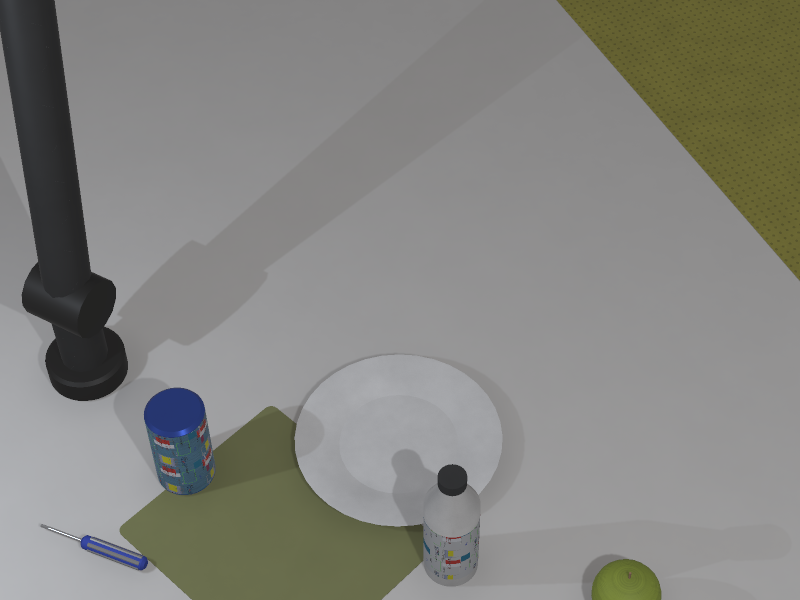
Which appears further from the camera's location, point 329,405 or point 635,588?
point 329,405

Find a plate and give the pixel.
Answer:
(394, 436)

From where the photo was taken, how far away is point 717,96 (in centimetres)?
334.1

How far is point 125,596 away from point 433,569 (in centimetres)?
33.3

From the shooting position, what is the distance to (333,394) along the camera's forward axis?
1.899 m

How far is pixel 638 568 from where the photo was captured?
168.8 centimetres

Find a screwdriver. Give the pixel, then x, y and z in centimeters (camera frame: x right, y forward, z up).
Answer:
(107, 550), at (-31.8, 176.7, -27.2)

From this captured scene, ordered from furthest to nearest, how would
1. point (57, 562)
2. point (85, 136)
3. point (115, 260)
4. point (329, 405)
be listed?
point (85, 136), point (115, 260), point (329, 405), point (57, 562)

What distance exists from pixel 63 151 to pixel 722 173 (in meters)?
1.830

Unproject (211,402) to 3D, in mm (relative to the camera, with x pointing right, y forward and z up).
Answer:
(-222, 1910, -120)

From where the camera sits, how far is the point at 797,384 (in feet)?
6.283

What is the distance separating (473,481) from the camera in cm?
181.8

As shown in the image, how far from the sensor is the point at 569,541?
5.853 feet

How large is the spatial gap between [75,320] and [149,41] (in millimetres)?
652

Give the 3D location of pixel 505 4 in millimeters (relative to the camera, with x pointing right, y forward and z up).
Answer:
(153, 2355, 428)

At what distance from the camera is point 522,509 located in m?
1.811

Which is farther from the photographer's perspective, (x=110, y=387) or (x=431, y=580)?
(x=110, y=387)

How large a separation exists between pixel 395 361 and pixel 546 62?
575mm

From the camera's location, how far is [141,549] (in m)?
1.785
